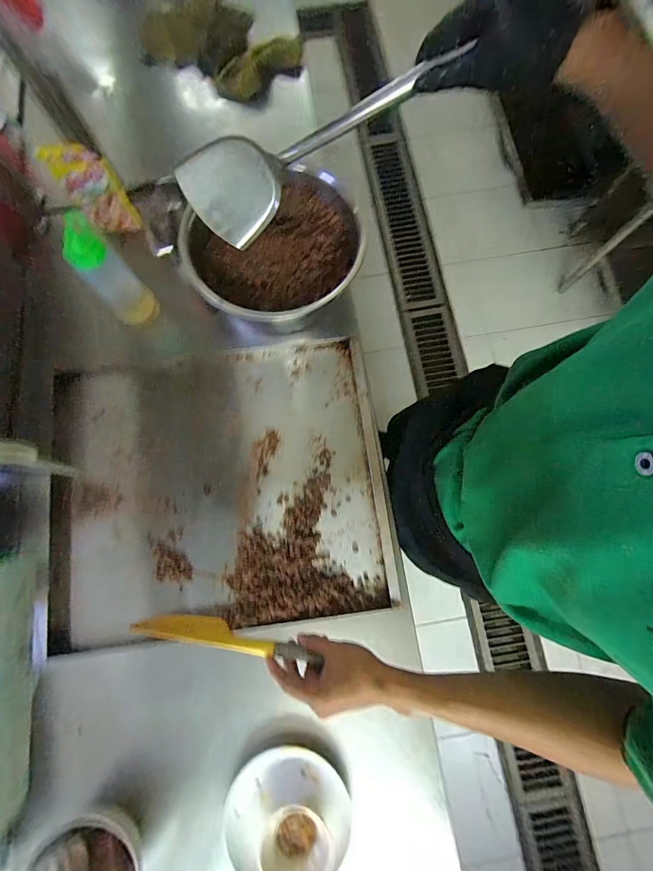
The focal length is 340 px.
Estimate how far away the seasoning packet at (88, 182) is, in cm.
69.3
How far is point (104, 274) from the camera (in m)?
0.625
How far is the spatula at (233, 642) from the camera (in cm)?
48.6
